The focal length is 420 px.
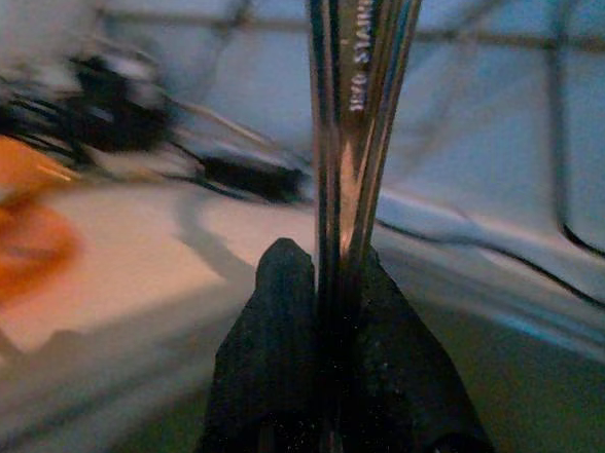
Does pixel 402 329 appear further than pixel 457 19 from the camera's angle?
No

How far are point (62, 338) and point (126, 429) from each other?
2.70 inches

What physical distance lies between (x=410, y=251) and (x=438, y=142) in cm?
10.8

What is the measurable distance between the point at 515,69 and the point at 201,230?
0.299 metres

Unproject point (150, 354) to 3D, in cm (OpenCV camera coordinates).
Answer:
(-7.9, 6.7, 21.2)

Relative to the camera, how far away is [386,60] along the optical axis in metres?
0.063

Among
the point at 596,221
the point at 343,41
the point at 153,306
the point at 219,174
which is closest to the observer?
the point at 343,41

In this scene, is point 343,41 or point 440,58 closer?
point 343,41

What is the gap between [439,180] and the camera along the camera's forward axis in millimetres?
408

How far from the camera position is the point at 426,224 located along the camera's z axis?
418 mm

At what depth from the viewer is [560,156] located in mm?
335

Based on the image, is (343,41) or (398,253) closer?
(343,41)

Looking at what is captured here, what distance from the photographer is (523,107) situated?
1.121 feet

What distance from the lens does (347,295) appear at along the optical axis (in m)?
0.070

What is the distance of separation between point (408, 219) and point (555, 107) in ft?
0.523

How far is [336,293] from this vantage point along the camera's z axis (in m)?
0.070

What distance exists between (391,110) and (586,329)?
324 millimetres

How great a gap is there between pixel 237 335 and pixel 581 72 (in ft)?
1.167

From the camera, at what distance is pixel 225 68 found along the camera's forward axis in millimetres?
539

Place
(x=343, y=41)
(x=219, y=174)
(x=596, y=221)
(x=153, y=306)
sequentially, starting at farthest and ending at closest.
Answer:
(x=219, y=174) → (x=596, y=221) → (x=153, y=306) → (x=343, y=41)

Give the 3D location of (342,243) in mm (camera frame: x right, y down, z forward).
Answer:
(6, 3, 68)

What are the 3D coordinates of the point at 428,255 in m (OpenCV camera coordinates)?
(0.116, 0.026, 0.384)

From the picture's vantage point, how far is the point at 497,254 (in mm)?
382
